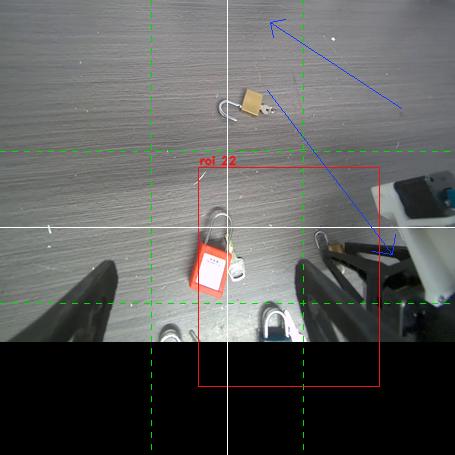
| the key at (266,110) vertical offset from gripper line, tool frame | 2cm up |
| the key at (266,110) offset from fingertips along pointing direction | 24cm |
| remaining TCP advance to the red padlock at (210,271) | 8cm |
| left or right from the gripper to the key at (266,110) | right |
